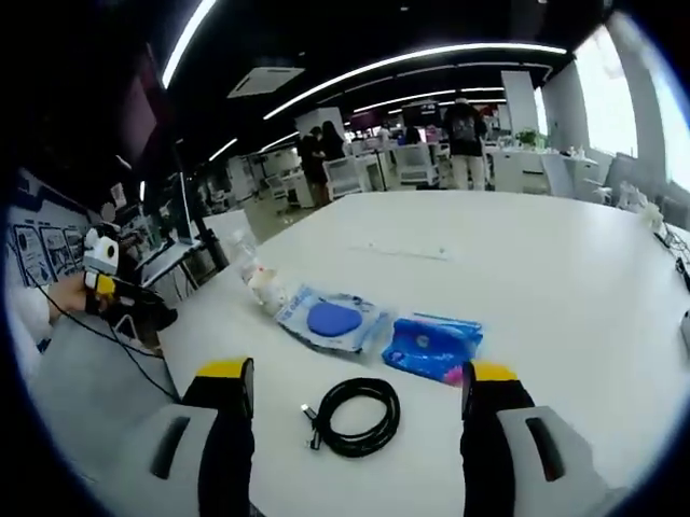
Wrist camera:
Q1. Need to know if the white bench located at x=516, y=259 is further from the camera than the spot at x=348, y=164. True or false?
A1. False.

Q2. Distance of the white bench located at x=516, y=259 relative to the spot at x=366, y=385?
A2. Approximately 0.41 m.

Q3. farther from camera: the spot at x=238, y=344 or the spot at x=467, y=131?
A3. The spot at x=467, y=131.

Q4. distance from camera to the spot at x=478, y=155?
A4. Approximately 2.15 m.

Q5. closer one? the spot at x=366, y=385 / the spot at x=473, y=165
A5. The spot at x=366, y=385.

Q6. Please determine how far apart the spot at x=467, y=131 and the spot at x=370, y=163 are.
A6. Approximately 1.87 m.

Q7. Give me the range from the camera to the spot at x=370, y=163.
A7. Approximately 3.58 m.

Q8. Calculate the distance from the spot at x=348, y=164 to the spot at x=478, y=155.
A8. Approximately 1.68 m.

